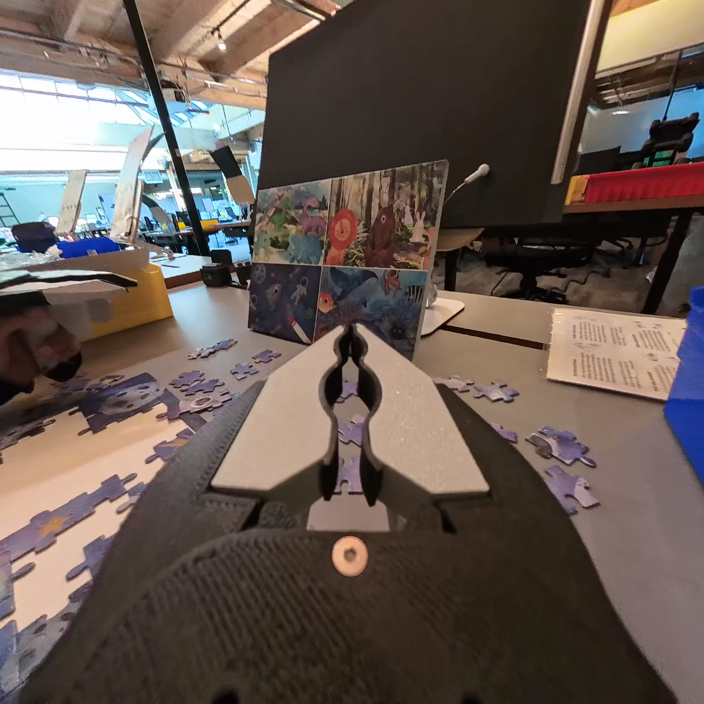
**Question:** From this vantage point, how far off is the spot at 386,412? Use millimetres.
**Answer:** 84 millimetres

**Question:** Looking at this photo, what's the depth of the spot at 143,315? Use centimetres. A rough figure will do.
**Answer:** 57 centimetres

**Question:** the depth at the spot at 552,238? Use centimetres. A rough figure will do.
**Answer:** 184 centimetres

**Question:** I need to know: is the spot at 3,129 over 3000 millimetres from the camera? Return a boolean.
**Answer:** true

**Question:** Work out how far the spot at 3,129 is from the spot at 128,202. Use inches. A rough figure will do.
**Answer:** 244 inches

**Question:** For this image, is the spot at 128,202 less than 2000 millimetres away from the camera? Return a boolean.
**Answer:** true

